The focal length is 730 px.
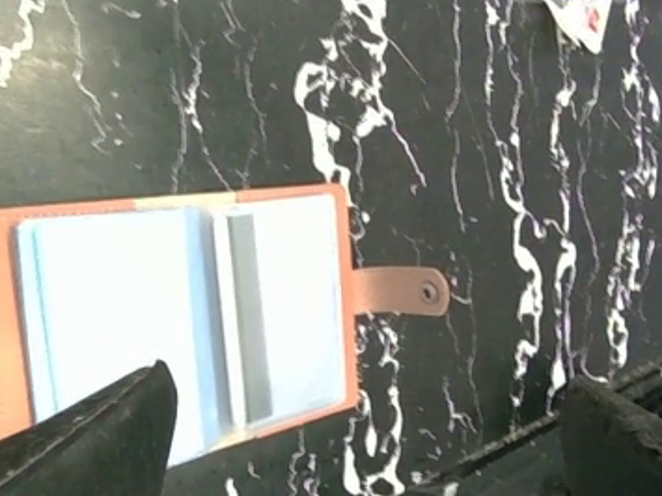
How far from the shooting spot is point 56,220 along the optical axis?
24.7 centimetres

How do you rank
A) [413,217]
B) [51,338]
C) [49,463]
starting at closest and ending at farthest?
1. [49,463]
2. [51,338]
3. [413,217]

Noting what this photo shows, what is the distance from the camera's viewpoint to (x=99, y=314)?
0.256 meters

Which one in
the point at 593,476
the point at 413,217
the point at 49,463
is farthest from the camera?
the point at 413,217

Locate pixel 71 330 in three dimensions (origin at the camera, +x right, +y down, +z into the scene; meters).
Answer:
(-0.087, 0.028, 0.250)

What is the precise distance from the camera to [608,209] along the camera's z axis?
0.490 metres

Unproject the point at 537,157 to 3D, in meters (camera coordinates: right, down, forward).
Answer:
(0.123, -0.054, 0.433)

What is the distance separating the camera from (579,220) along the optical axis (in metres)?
0.466

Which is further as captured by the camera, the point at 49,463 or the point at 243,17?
the point at 243,17

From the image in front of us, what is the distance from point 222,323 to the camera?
289 millimetres

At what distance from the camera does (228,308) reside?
290mm

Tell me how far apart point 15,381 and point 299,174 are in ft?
0.464

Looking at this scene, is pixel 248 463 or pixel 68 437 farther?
pixel 248 463

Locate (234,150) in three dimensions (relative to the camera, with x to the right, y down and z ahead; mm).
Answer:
(-39, -39, 301)

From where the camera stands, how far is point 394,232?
0.360 m

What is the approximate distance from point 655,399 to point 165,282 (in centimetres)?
41.7

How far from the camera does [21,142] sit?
9.80 inches

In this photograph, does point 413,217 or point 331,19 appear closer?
point 331,19

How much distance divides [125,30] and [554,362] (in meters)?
0.324

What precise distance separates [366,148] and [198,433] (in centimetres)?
15.1

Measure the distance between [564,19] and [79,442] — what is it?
0.407 m

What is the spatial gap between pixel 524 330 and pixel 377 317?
124 millimetres

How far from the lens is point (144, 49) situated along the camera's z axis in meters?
0.275
